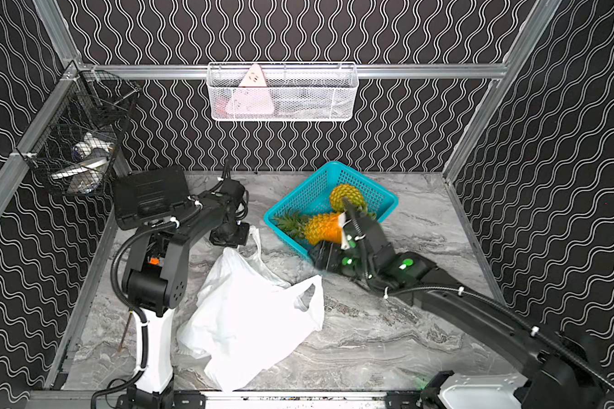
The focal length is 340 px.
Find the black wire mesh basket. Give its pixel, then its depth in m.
(74, 149), 0.859 m
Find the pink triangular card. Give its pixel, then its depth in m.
(253, 96), 0.905 m
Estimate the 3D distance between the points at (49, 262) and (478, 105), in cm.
129.7
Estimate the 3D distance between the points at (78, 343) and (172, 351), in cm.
25.5
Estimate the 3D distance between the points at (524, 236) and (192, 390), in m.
0.919
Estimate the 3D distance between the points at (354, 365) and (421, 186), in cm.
67.8
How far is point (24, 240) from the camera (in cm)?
76.1
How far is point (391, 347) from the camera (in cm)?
85.7
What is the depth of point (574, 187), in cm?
73.8
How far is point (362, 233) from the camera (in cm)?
59.6
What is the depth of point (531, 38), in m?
0.862
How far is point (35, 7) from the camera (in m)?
0.808
